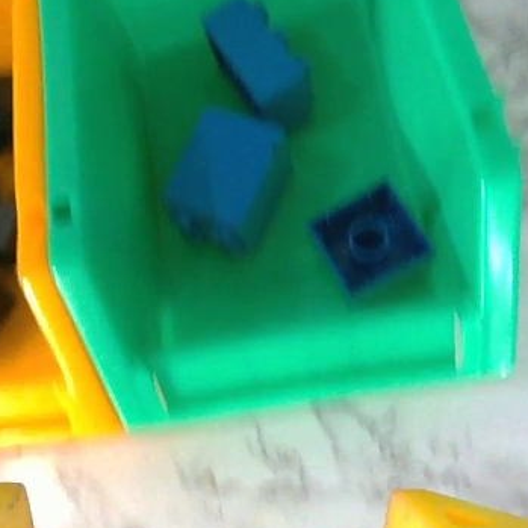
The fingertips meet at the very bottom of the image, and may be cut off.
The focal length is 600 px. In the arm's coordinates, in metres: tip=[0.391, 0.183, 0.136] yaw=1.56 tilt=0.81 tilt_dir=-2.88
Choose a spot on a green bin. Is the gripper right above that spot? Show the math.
Green bin: at (327, 344)
Where the gripper would land: (304, 507)
Gap right in the picture ≈ 0.015 m
Gap up in the picture ≈ 0.044 m
Picture right, in the arm's axes = (cos(yaw), sin(yaw)) = (cos(1.56), sin(1.56)) = (0.011, 1.000)
Picture up, in the arm's axes = (-sin(yaw), cos(yaw)) = (-1.000, 0.011)
Move = gap right × picture right + gap up × picture up = 0.015 × (0.011, 1.000) + 0.044 × (-1.000, 0.011) = (-0.044, 0.015) m
Goal = tip + move = (0.391, 0.183) + (-0.044, 0.015) = (0.347, 0.198) m
Length of the move = √((-0.044)² + 0.015²) = 0.046 m
Lined up (within 0.02 m)? 0.046 ≥ 0.02, so no
